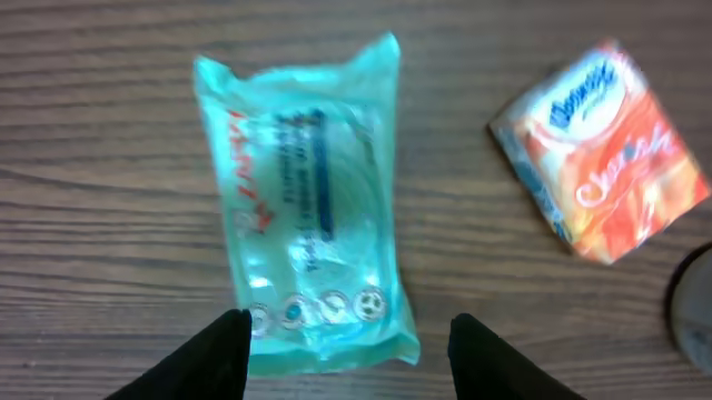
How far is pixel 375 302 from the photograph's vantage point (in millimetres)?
143

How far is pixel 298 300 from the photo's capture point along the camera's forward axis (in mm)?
140

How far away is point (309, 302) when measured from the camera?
14.0 centimetres

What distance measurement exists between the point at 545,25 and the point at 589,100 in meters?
0.047

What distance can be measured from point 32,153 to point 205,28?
88 mm

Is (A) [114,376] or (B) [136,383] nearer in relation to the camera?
(B) [136,383]

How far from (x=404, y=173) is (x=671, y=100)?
130 mm

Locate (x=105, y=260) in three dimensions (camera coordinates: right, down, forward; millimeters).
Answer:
(-106, 27, 153)

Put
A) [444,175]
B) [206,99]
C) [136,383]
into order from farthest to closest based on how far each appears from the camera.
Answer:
[444,175], [206,99], [136,383]

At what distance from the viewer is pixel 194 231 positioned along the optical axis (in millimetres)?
155

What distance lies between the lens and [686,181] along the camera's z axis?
14.1 cm

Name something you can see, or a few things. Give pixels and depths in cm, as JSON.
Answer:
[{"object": "teal packet", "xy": [312, 200], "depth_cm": 13.5}]

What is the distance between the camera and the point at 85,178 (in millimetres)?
150

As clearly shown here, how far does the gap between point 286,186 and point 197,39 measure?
0.075 m

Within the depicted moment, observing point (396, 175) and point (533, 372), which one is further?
point (396, 175)

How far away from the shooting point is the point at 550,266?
167 millimetres

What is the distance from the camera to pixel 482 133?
160mm

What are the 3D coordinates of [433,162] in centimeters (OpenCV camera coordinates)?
(3.6, -1.6, 16.0)
